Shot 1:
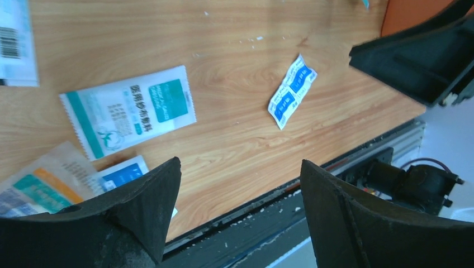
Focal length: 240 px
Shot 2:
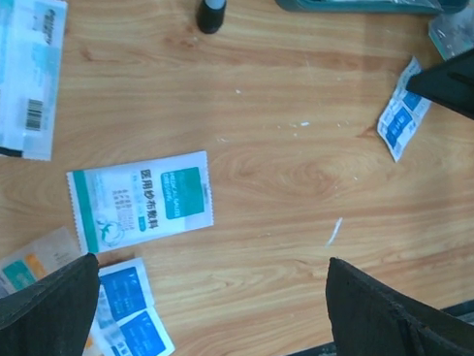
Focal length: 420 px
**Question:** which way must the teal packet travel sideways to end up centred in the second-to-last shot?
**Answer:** right

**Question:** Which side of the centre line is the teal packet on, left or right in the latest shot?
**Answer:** left

